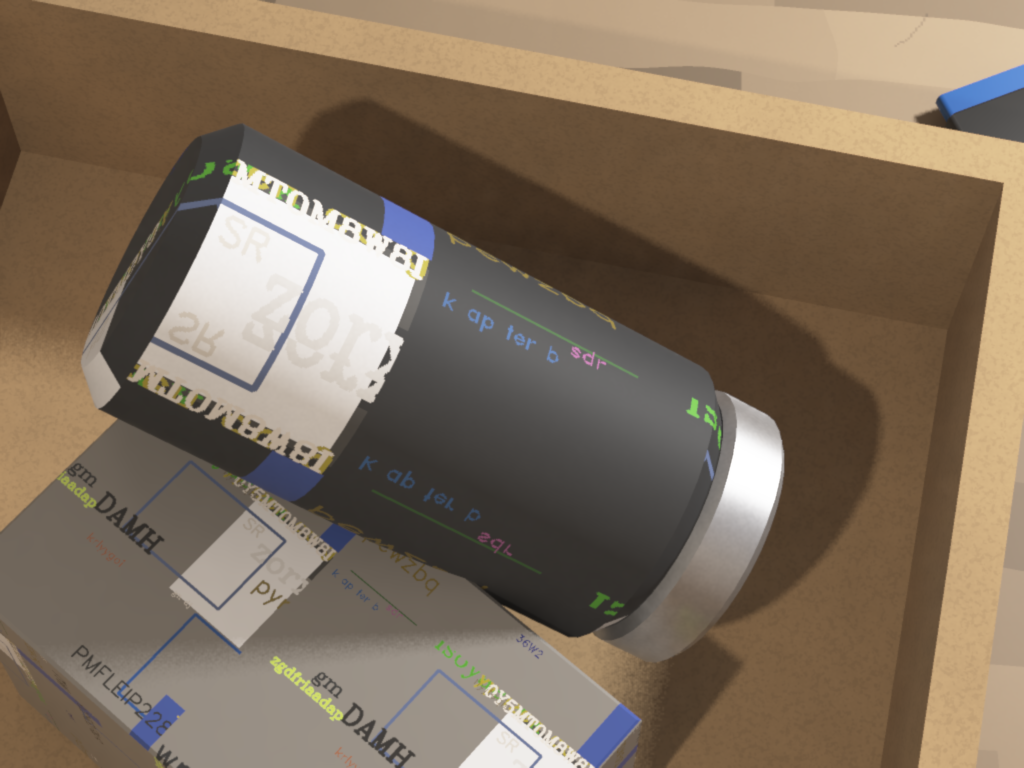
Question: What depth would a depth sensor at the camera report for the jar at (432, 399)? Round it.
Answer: Approx. 0.46 m

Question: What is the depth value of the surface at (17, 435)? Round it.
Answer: Approx. 0.58 m

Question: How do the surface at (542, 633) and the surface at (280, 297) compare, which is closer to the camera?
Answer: The surface at (280, 297)

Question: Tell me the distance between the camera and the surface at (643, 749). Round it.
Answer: Approx. 0.55 m

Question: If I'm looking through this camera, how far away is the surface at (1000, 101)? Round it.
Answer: Approx. 0.61 m

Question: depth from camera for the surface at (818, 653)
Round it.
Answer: Approx. 0.56 m

